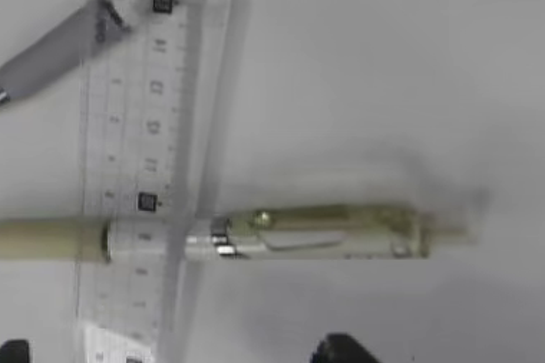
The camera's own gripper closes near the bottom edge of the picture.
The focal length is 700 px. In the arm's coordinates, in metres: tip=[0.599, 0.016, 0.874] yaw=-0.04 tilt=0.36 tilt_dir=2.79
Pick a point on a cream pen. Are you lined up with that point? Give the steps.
Cream pen: at (204, 237)
Going straight down, the gripper lands at: (256, 223)
Error right in the image ~ -0.016 m
Error up in the image ~ -0.007 m
Image right, in the arm's axes = (cos(yaw), sin(yaw)) = (cos(-0.04), sin(-0.04)) = (0.999, -0.040)
Image up, in the arm's axes = (-sin(yaw), cos(yaw)) = (0.040, 0.999)
Move = error right * image right + error up * image up = -0.016 * (0.999, -0.040) + (-0.007) * (0.040, 0.999) = (-0.016, -0.006) m
New position = tip + move = (0.599, 0.016) + (-0.016, -0.006) = (0.583, 0.010) m
Distance to move = sqrt((-0.016)**2 + (-0.006)**2) = 0.017 m
Lined up (within 0.02 m)? 0.017 < 0.02, so yes
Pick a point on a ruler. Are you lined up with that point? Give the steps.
Ruler: at (139, 324)
Going straight down, the gripper lands at: (256, 223)
Error right in the image ~ -0.034 m
Error up in the image ~ -0.036 m
Image right, in the arm's axes = (cos(yaw), sin(yaw)) = (cos(-0.04), sin(-0.04)) = (0.999, -0.040)
Image up, in the arm's axes = (-sin(yaw), cos(yaw)) = (0.040, 0.999)
Move = error right * image right + error up * image up = -0.034 * (0.999, -0.040) + (-0.036) * (0.040, 0.999) = (-0.035, -0.035) m
New position = tip + move = (0.599, 0.016) + (-0.035, -0.035) = (0.564, -0.019) m
Distance to move = sqrt((-0.035)**2 + (-0.035)**2) = 0.049 m
Lined up (within 0.02 m)? 0.049 >= 0.02, so no
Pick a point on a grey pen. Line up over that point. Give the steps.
Grey pen: at (131, 9)
Going straight down, the gripper lands at: (256, 223)
Error right in the image ~ -0.038 m
Error up in the image ~ 0.054 m
Image right, in the arm's axes = (cos(yaw), sin(yaw)) = (cos(-0.04), sin(-0.04)) = (0.999, -0.040)
Image up, in the arm's axes = (-sin(yaw), cos(yaw)) = (0.040, 0.999)
Move = error right * image right + error up * image up = -0.038 * (0.999, -0.040) + 0.054 * (0.040, 0.999) = (-0.036, 0.055) m
New position = tip + move = (0.599, 0.016) + (-0.036, 0.055) = (0.563, 0.071) m
Distance to move = sqrt((-0.036)**2 + 0.055**2) = 0.066 m
Lined up already (within 0.02 m)? 0.066 >= 0.02, so no
